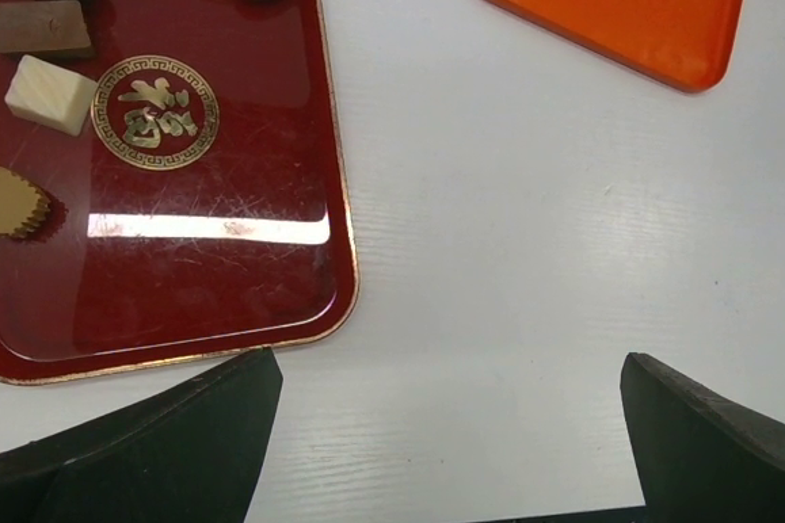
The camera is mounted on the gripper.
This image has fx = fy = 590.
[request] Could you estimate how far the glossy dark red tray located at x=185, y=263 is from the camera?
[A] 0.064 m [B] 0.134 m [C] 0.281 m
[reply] C
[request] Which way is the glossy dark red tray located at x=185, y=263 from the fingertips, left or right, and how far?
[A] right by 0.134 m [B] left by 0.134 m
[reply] B
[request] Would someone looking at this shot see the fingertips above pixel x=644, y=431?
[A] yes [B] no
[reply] A
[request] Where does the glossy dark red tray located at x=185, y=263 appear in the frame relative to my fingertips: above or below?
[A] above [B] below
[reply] A
